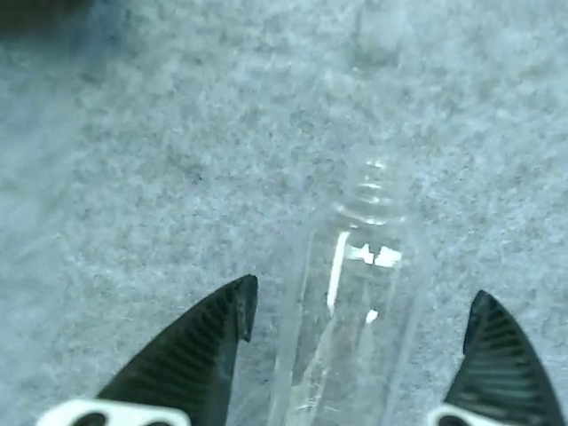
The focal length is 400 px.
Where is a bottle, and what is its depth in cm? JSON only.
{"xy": [351, 308], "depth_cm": 14.8}
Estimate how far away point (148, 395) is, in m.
0.079
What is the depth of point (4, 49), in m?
0.116
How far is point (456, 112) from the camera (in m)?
0.127
